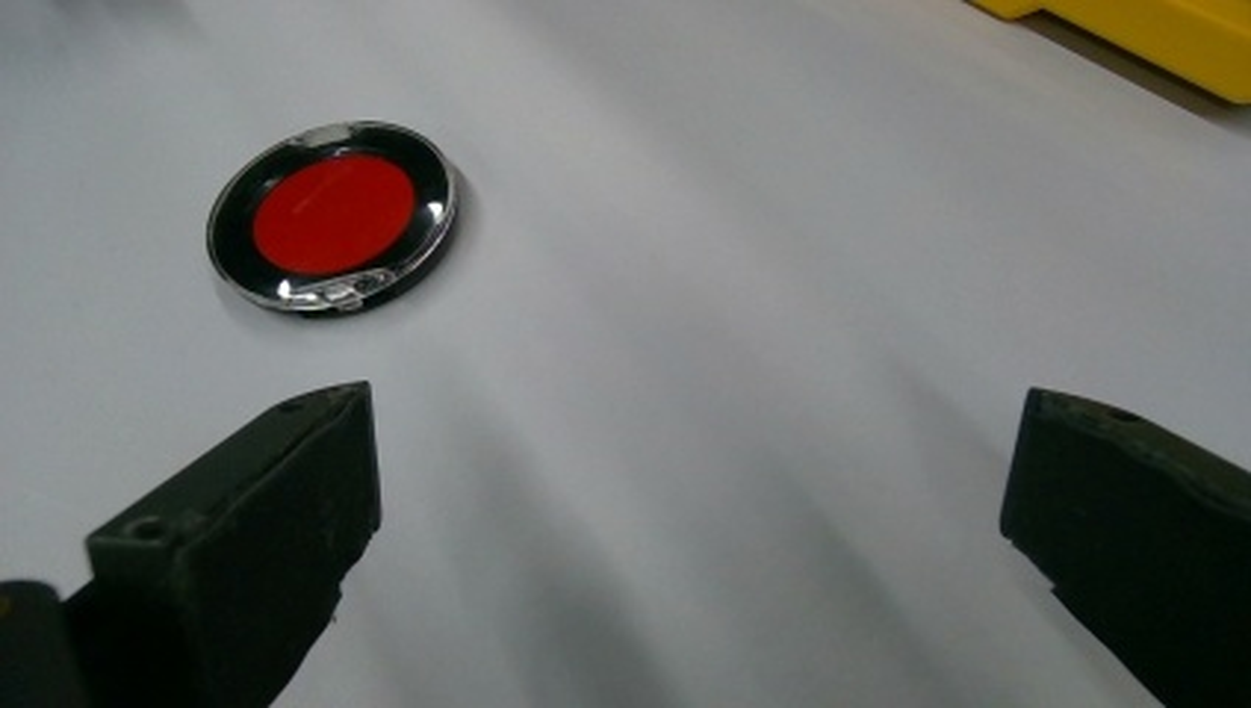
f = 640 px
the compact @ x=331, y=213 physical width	61 millimetres.
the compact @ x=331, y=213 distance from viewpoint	160 millimetres.
